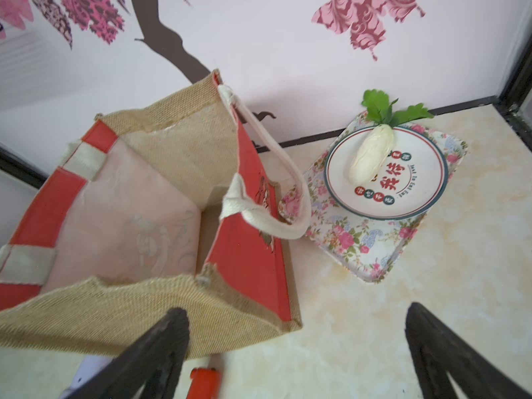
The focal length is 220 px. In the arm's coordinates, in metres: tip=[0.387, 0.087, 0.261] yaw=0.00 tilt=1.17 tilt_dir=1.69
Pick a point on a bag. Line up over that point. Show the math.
Bag: at (150, 229)
Where the gripper would land: (349, 366)
Gap right in the image ≈ -0.290 m
Gap up in the image ≈ 0.165 m
Image right, in the arm's axes = (cos(yaw), sin(yaw)) = (cos(0.00), sin(0.00)) = (1.000, 0.000)
Image up, in the arm's axes = (-sin(yaw), cos(yaw)) = (0.000, 1.000)
Move = gap right · image right + gap up · image up = -0.290 · (1.000, 0.000) + 0.165 · (0.000, 1.000) = (-0.290, 0.165) m
Goal = tip + move = (0.387, 0.087) + (-0.290, 0.165) = (0.097, 0.252) m
Distance to move = √((-0.290)² + 0.165²) = 0.334 m
Lined up to begin with (within 0.02 m)? 0.334 ≥ 0.02, so no
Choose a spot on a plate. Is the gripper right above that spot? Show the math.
Plate: at (408, 185)
Where the gripper would land: (349, 366)
Gap right in the image ≈ 0.132 m
Gap up in the image ≈ 0.230 m
Image right, in the arm's axes = (cos(yaw), sin(yaw)) = (cos(0.00), sin(0.00)) = (1.000, 0.000)
Image up, in the arm's axes = (-sin(yaw), cos(yaw)) = (0.000, 1.000)
Move = gap right · image right + gap up · image up = 0.132 · (1.000, 0.000) + 0.230 · (0.000, 1.000) = (0.132, 0.230) m
Goal = tip + move = (0.387, 0.087) + (0.132, 0.230) = (0.519, 0.317) m
Distance to move = √(0.132² + 0.230²) = 0.265 m
Lined up (within 0.02 m)? 0.265 ≥ 0.02, so no
